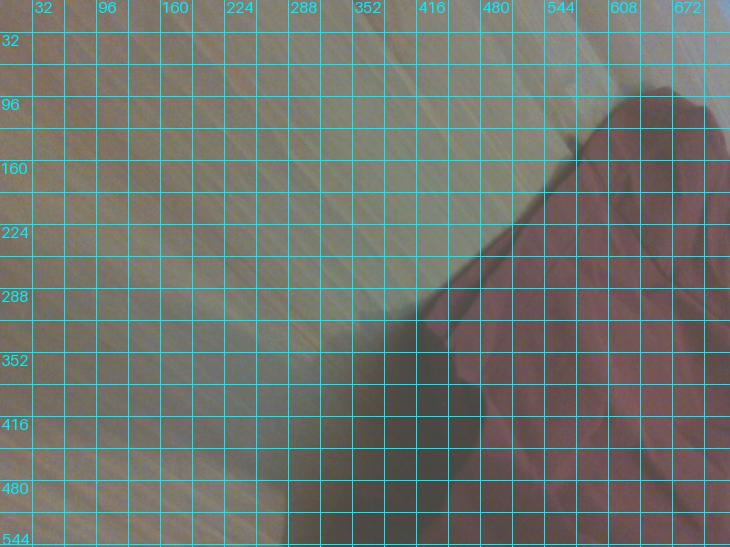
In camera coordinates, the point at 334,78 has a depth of 18.4 cm.
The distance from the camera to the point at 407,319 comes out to 18.8 cm.
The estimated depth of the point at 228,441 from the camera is 14.3 cm.
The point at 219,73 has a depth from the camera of 15.9 cm.
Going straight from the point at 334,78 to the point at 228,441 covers 9.9 cm.
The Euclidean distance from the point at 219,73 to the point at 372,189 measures 5.0 cm.
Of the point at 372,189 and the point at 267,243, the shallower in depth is the point at 267,243.
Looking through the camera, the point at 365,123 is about 18.8 cm away.
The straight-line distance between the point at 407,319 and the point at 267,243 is 4.8 cm.
